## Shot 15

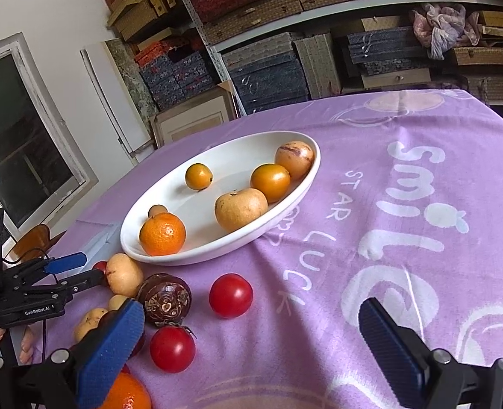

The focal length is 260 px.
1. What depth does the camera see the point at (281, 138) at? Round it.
Around 36 cm.
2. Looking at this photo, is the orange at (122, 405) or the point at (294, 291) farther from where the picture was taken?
The point at (294, 291) is the more distant one.
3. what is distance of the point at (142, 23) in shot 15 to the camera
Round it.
I'd estimate 133 cm.
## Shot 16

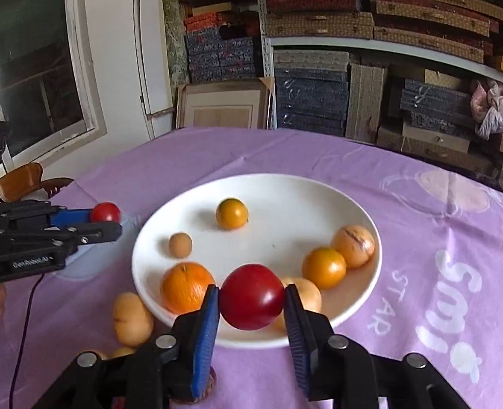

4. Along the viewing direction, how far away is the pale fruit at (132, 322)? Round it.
18 cm.
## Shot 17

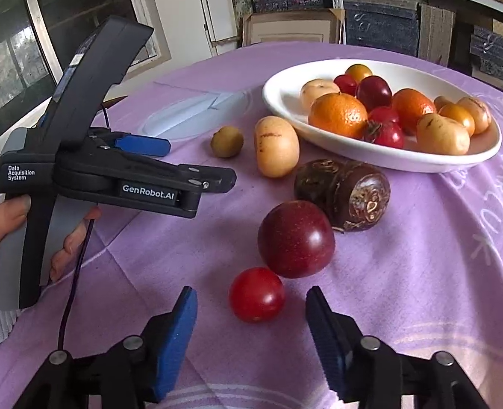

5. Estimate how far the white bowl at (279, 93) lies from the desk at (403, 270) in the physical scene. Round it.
Looks like 23 cm.
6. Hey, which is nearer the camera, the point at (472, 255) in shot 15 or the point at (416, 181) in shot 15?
The point at (472, 255) in shot 15 is nearer the lens.
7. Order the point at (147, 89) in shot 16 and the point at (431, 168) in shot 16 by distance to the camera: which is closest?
The nearer one is the point at (431, 168) in shot 16.
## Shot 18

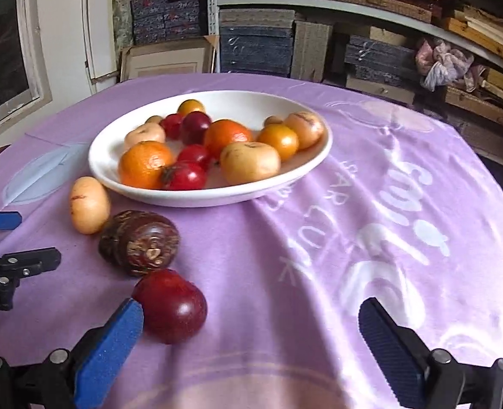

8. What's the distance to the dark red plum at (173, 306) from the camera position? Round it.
Approximately 12 cm.
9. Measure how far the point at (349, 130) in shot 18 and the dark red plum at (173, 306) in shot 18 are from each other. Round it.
About 34 cm, straight-line.
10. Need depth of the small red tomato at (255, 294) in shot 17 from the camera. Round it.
It's about 12 cm away.
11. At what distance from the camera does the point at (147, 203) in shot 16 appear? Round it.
Somewhere near 42 cm.
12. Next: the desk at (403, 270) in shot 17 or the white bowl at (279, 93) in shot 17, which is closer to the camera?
It looks like the desk is nearer.
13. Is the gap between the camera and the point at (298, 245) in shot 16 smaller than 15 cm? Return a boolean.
false
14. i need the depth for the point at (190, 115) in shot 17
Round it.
The point at (190, 115) in shot 17 sits about 34 cm away.
